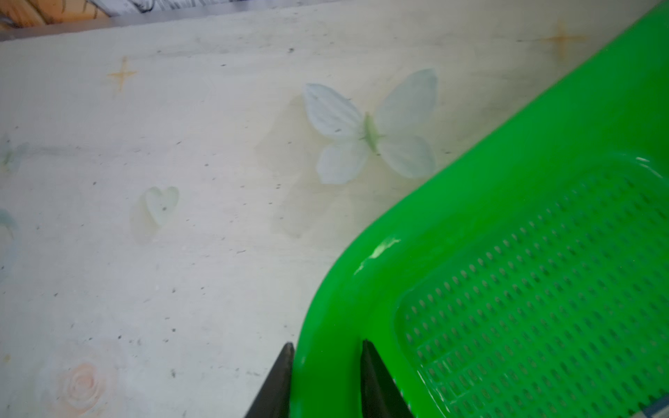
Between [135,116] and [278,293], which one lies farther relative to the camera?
[135,116]

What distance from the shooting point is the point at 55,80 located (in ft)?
0.822

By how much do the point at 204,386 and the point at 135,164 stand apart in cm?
19.3

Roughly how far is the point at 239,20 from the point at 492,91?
228mm

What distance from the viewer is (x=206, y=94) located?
21.6cm

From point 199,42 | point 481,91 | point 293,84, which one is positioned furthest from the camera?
point 199,42

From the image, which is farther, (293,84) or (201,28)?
(201,28)

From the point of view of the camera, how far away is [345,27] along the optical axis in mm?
201

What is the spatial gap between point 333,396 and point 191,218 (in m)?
0.178

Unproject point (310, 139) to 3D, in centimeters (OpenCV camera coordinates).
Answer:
(-1.5, -6.1, 19.3)

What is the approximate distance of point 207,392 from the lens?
0.180 metres

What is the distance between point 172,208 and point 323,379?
192mm

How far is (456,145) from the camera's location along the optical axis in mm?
172

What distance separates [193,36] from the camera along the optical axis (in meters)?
0.228

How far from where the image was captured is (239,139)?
20.4 centimetres

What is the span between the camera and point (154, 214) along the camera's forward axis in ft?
0.684

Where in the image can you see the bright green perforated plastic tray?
(506, 217)

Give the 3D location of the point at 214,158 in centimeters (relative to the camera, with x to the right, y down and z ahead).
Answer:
(-10.0, -4.9, 20.6)
